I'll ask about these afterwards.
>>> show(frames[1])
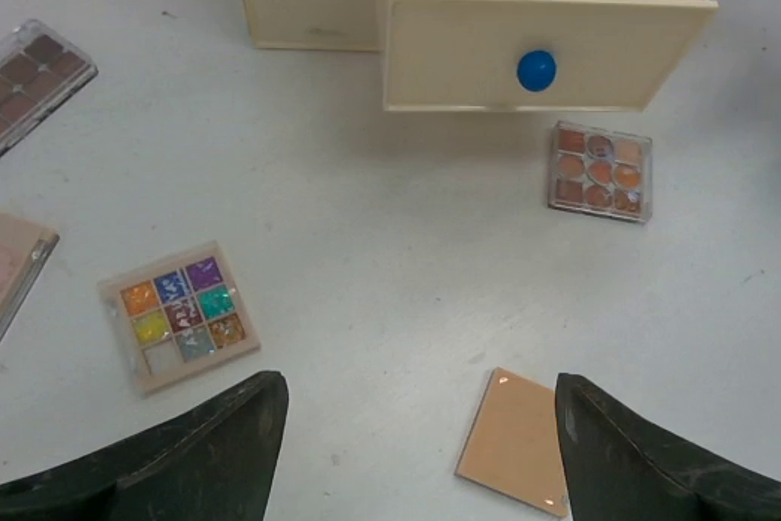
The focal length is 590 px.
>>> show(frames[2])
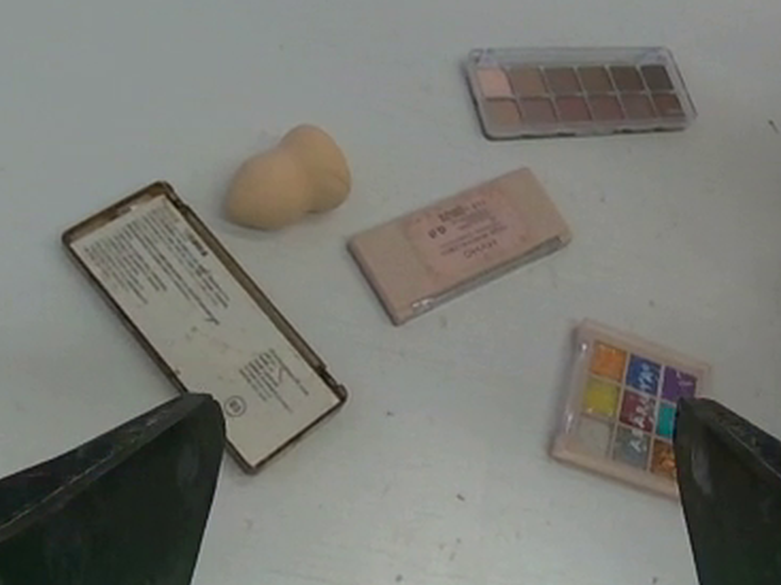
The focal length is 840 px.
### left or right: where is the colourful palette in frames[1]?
Left

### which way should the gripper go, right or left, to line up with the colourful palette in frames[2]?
Right

